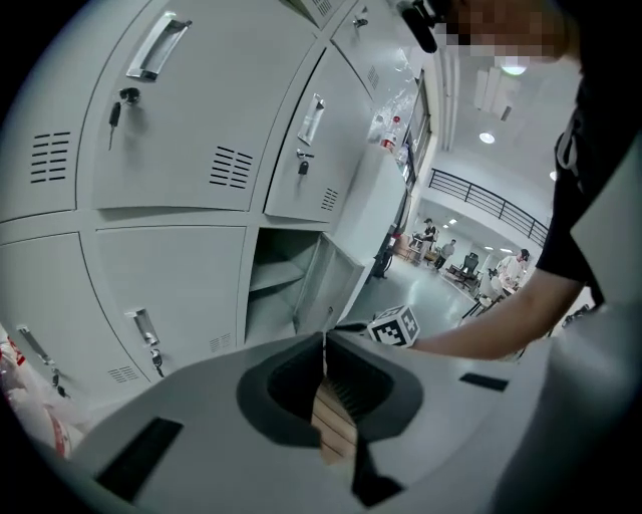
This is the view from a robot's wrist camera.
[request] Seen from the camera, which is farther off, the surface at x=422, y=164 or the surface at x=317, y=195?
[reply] the surface at x=422, y=164
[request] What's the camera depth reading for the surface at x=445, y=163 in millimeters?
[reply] 4078 millimeters
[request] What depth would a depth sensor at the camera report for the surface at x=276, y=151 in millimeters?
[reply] 258 millimeters
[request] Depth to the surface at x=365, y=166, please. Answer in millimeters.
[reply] 489 millimeters
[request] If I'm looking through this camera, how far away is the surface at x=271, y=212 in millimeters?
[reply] 304 millimeters
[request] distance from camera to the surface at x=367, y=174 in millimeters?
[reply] 494 millimeters
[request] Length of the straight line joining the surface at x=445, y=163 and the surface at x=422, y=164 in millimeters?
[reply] 1072 millimeters
